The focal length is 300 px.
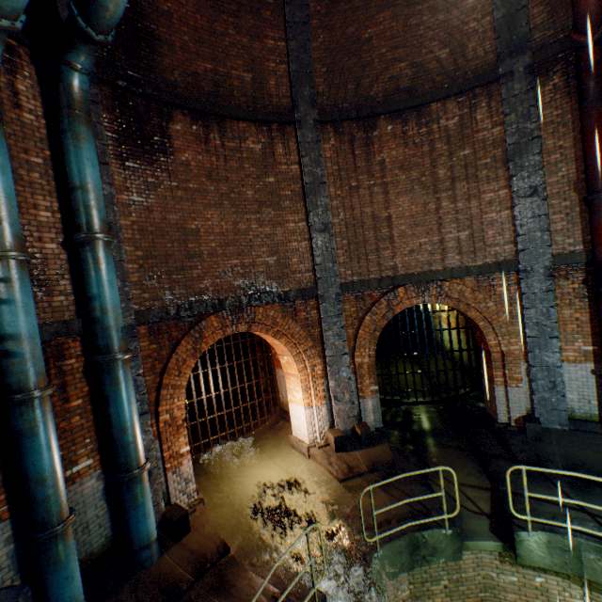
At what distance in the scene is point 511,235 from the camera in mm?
8070

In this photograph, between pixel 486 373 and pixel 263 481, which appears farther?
pixel 486 373

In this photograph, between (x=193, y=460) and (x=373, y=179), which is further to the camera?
(x=193, y=460)

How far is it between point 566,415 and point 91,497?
10801mm

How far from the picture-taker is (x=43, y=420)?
4.36m

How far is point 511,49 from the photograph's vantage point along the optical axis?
7508 millimetres

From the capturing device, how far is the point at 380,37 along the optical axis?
27.9ft

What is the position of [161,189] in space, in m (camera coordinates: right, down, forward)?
(-3.21, -2.56, 6.91)

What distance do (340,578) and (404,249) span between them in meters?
7.84

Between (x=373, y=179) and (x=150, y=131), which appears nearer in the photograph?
(x=150, y=131)

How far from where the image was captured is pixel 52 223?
5242mm

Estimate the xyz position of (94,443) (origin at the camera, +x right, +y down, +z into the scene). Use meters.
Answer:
(-3.76, 2.60, 5.49)

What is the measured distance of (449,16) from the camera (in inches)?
316

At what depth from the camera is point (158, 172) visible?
6.89 metres

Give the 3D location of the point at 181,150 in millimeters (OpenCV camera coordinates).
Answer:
(-2900, -3650, 7277)

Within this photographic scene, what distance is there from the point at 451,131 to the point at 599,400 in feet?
26.0

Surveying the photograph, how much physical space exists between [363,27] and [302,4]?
70.4 inches

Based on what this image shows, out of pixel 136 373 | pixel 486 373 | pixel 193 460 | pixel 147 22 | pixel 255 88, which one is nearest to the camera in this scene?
pixel 136 373

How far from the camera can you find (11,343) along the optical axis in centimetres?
417

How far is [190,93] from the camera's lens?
294 inches

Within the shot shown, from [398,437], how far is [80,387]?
27.8 ft

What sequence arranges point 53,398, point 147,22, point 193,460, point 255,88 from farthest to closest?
point 193,460, point 255,88, point 147,22, point 53,398

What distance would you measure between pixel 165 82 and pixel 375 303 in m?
7.78
